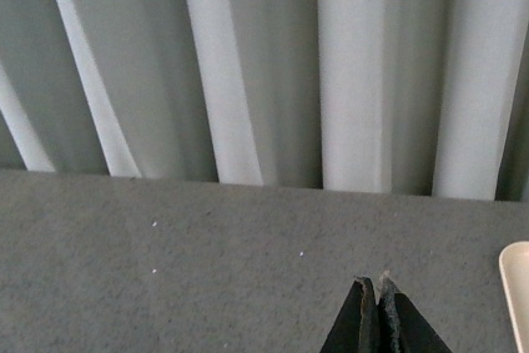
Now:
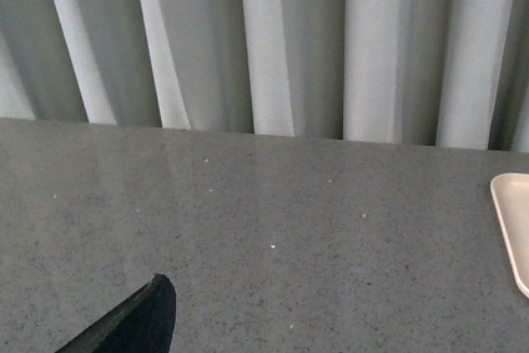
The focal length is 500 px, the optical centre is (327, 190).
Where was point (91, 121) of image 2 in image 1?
[28, 168]
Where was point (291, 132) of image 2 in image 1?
[259, 182]
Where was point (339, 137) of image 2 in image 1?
[319, 186]
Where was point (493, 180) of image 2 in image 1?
[502, 251]
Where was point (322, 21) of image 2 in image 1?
[290, 52]
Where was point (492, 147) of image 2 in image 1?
[499, 198]
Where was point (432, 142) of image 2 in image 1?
[427, 192]
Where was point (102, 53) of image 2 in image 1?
[29, 93]
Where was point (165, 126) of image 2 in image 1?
[112, 174]
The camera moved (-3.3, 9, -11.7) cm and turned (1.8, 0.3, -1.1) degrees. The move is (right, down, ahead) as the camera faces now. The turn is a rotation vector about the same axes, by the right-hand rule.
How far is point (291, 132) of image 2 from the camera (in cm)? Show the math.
In image 1: (259, 182)
Lens distortion: small
Without the rotation = (259, 182) rotated by (-1.8, -0.3, 1.1) degrees = (256, 196)
Parallax in y = 196 - 132 = 64 px
Pixels from centre = 196 - 190 = 6 px
Depth = (focal length * move down - pixels from centre * move ahead) / parallax = (500 * 9 - 6 * (-11.7)) / 64 = (4500 - (-70.2)) / 64 = 4570.2 / 64 = 71.4 cm
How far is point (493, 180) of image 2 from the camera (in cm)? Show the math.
In image 1: (502, 251)
Lens distortion: small
Without the rotation = (502, 251) rotated by (-1.8, -0.3, 1.1) degrees = (498, 270)
Parallax in y = 270 - 180 = 90 px
Pixels from centre = 270 - 190 = 80 px
Depth = (focal length * move down - pixels from centre * move ahead) / parallax = (500 * 9 - 80 * (-11.7)) / 90 = (4500 - (-936)) / 90 = 5436 / 90 = 60.4 cm
